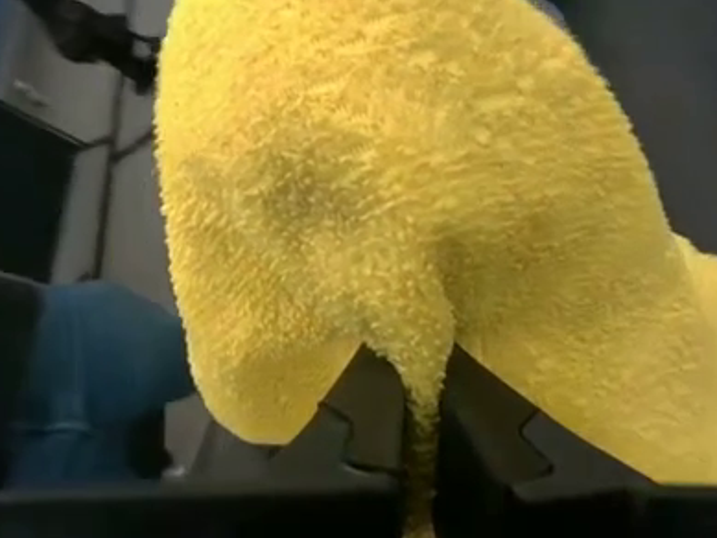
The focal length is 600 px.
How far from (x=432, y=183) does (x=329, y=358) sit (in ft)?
0.108

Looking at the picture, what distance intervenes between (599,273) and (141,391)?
3.363ft

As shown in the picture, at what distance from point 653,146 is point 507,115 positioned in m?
0.450

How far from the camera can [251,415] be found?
10.9cm

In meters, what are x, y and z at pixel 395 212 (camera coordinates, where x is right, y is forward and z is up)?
(0.005, 0.085, 0.008)

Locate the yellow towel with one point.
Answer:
(408, 415)

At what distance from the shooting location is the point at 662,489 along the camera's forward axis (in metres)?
0.036

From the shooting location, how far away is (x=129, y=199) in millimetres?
2560

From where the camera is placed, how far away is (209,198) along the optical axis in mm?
94

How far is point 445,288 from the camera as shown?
0.090 metres

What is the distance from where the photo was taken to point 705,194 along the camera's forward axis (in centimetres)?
43.9

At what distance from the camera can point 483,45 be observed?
0.083m

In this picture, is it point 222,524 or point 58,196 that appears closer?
point 222,524

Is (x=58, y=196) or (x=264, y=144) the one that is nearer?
(x=264, y=144)

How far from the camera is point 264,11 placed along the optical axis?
0.084m

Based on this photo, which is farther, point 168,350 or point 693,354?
point 168,350

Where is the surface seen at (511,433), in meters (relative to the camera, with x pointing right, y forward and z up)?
(0.017, 0.069, -0.019)
